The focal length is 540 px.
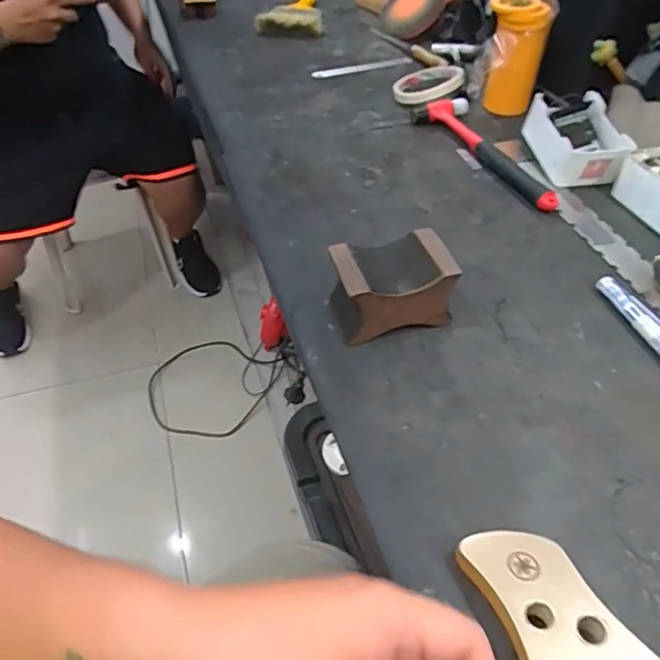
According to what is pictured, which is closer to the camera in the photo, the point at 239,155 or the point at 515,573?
the point at 515,573

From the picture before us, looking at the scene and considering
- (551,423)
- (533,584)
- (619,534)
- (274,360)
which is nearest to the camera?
(533,584)

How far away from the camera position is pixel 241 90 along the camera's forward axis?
30.78 inches

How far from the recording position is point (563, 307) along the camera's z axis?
1.577 feet

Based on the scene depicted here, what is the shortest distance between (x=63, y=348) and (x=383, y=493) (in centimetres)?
138.0

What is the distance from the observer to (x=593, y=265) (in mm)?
520

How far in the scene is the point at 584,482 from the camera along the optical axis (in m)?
0.363

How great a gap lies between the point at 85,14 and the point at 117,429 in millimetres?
902

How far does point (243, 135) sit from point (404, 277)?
0.411 meters

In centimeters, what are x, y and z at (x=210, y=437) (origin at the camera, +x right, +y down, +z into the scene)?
(-28.5, 25.7, 129.7)

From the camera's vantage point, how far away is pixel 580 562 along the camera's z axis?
32.9 centimetres

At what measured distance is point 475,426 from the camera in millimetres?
393

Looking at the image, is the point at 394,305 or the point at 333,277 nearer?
the point at 394,305

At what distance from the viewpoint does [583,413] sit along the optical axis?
0.401 meters

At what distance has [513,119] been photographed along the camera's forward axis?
73.8cm

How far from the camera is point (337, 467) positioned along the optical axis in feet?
2.661

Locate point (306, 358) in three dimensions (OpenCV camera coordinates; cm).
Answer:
(-2.0, 2.4, 45.4)

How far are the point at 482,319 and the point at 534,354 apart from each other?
0.173 feet

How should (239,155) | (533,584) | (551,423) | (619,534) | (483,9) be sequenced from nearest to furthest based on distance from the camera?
(533,584) → (619,534) → (551,423) → (239,155) → (483,9)

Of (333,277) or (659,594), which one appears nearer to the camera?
(659,594)

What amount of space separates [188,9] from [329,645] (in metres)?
1.065

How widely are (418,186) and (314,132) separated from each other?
17.2 cm

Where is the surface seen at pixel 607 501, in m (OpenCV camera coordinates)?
(0.181, 0.112, 0.354)
